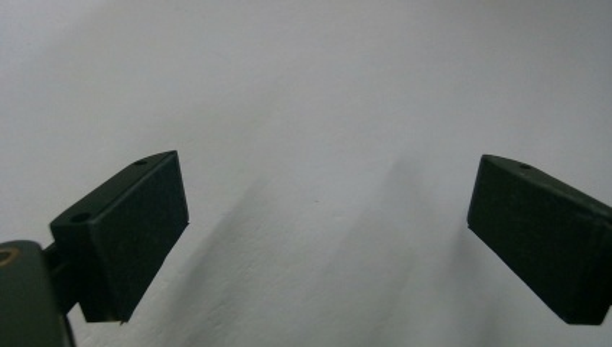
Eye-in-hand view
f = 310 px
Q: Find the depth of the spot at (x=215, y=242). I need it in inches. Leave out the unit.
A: 4.6
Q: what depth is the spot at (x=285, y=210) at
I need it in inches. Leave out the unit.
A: 4.8
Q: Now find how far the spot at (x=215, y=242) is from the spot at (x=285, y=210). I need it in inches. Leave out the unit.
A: 1.1
